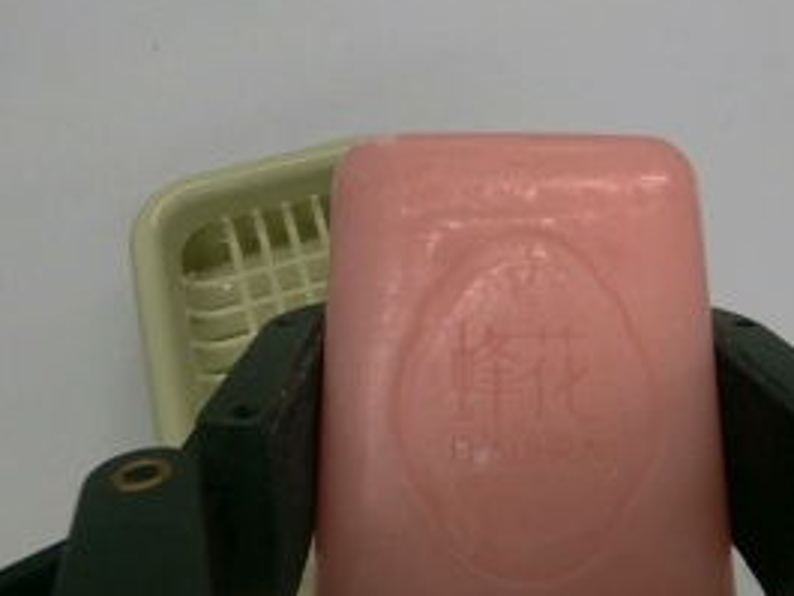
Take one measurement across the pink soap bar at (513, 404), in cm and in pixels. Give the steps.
Physical span ≈ 4.9 cm
Edge pixels: (325, 404), (714, 404)
Span in the image = 714 - 325 = 389 px
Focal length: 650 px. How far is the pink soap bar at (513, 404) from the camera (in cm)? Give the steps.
Depth = focal length * physical span / span in the image = 650 * 4.9 / 389 = 8.2 cm
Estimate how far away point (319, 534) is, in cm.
8.0
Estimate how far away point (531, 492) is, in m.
0.076
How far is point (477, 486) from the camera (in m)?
0.076
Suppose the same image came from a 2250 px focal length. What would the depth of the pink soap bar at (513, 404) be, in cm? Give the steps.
Depth = focal length * physical span / span in the image = 2250 * 4.9 / 389 = 28.3 cm
